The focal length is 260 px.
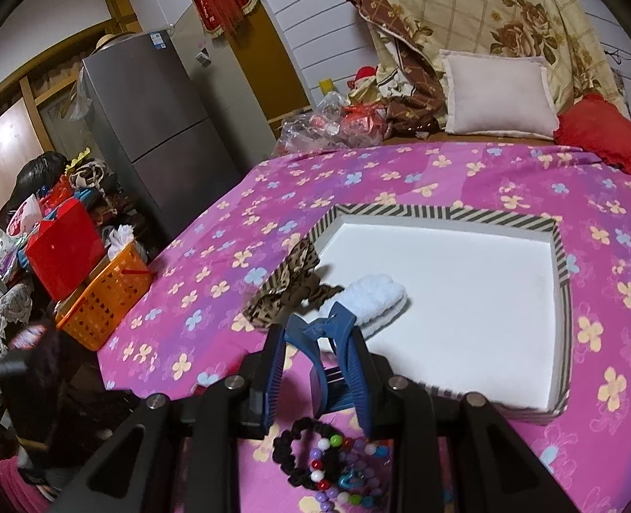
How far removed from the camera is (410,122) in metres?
0.751

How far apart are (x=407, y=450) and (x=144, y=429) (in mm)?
69

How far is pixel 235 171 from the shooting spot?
149.2 centimetres

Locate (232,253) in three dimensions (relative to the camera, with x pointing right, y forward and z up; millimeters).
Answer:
(-166, 503, 7)

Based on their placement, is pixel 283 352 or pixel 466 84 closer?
pixel 283 352

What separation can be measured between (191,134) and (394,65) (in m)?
1.086

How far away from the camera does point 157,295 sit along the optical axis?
1.643 ft

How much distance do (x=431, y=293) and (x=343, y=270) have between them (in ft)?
0.397

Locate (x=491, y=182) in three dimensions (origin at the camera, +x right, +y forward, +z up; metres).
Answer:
(0.299, 0.357, 0.128)

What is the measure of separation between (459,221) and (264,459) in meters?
0.349

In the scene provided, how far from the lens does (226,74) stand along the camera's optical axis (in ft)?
4.338

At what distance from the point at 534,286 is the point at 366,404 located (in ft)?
0.834

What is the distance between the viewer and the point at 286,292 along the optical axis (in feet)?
1.005

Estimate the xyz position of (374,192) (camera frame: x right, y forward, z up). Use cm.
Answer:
(11.4, 48.5, 12.3)

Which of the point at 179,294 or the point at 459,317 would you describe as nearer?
the point at 459,317

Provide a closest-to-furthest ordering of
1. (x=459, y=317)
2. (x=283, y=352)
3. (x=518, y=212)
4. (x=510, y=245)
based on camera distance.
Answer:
(x=283, y=352)
(x=459, y=317)
(x=510, y=245)
(x=518, y=212)

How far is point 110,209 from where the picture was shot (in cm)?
91.3

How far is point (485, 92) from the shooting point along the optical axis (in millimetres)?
585

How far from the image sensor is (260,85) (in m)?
1.237

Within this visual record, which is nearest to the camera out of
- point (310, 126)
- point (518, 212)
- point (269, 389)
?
point (269, 389)

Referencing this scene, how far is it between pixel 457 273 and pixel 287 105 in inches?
53.37

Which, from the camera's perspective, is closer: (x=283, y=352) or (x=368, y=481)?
(x=283, y=352)

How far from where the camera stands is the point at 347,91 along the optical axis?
104.9 centimetres
